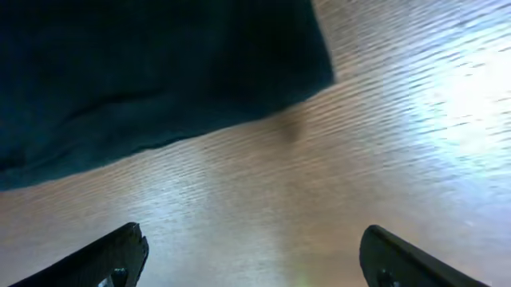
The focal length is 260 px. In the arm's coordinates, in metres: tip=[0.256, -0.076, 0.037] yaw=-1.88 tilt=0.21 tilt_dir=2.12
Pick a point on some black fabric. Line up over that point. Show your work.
Black fabric: at (133, 74)
Going straight down, the gripper lands at: (266, 159)
Error right in the picture: about -0.061 m
Error up in the picture: about 0.043 m
Picture right, in the arm's axes = (cos(yaw), sin(yaw)) = (cos(-1.88), sin(-1.88)) = (-0.304, -0.953)
Picture up, in the arm's axes = (-sin(yaw), cos(yaw)) = (0.953, -0.304)
Move = error right * picture right + error up * picture up = -0.061 * (-0.304, -0.953) + 0.043 * (0.953, -0.304) = (0.060, 0.045) m
Target = tip + move = (0.256, -0.076) + (0.060, 0.045) = (0.316, -0.031) m
Distance to move = sqrt(0.060^2 + 0.045^2) = 0.075 m
Lined up to begin with (within 0.02 m)? 0.075 >= 0.02, so no
